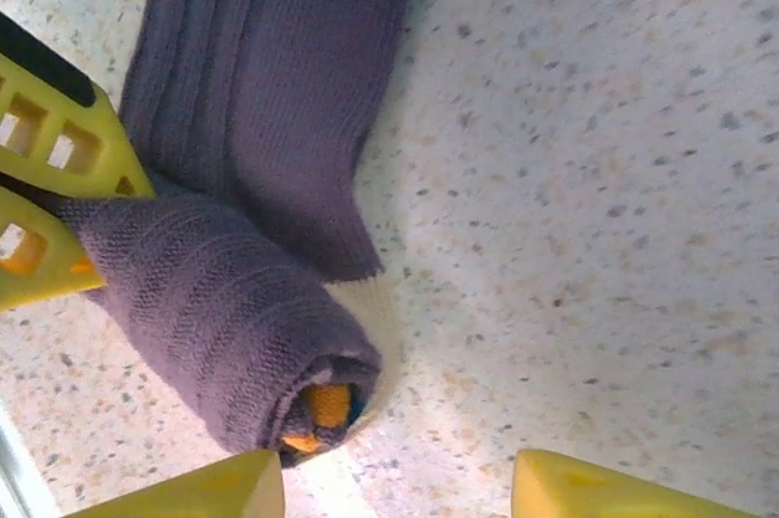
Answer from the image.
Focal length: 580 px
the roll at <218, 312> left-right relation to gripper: left
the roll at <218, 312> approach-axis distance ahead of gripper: 3.5 cm
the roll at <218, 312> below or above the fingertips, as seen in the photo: above
